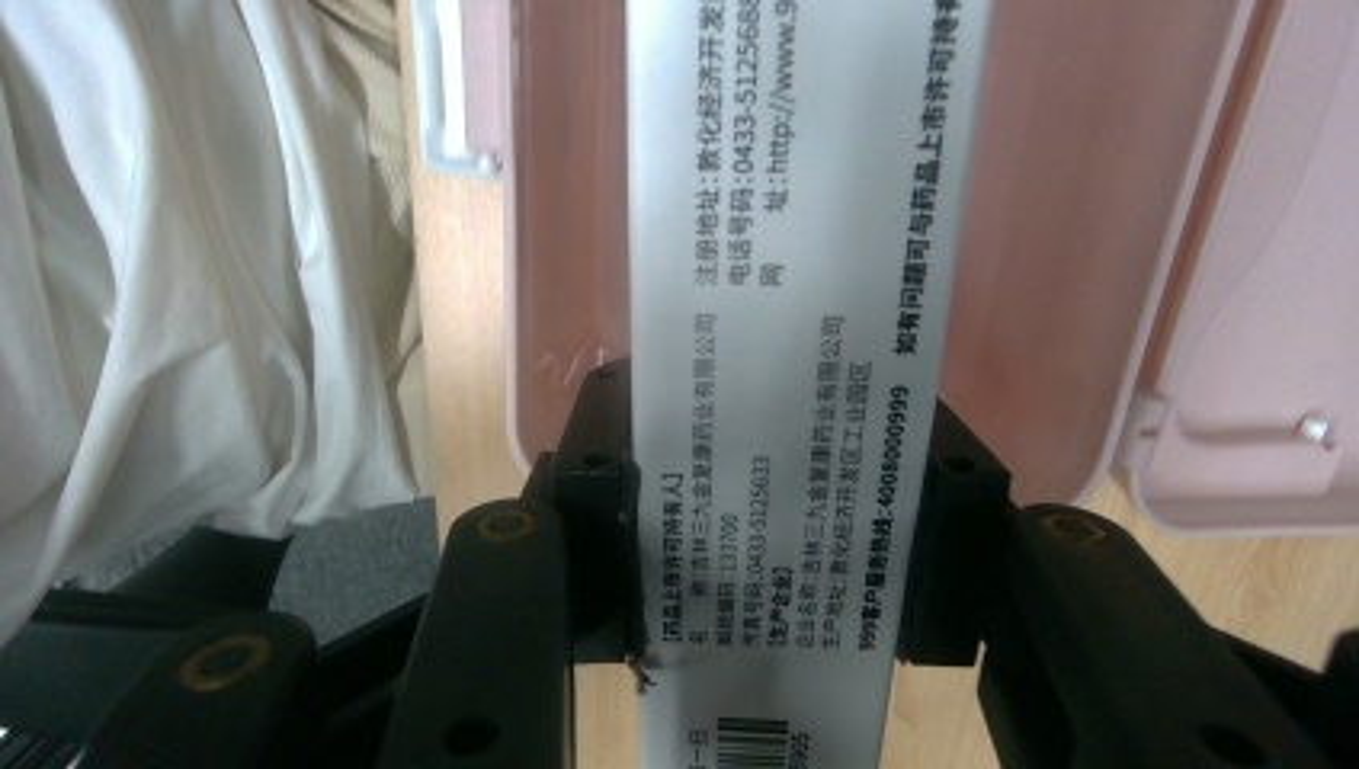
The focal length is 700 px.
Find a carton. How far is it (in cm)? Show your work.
Pixel: (802, 289)
Edges: (633, 384), (937, 384)
Size in pixels = 937 - 633 = 304 px
True size: about 3.0 cm
Distance = focal length * true size / size in pixels = 700 * 3.0 / 304 = 6.9 cm
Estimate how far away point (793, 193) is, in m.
0.06
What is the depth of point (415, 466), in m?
0.38
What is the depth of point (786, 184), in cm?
6.3
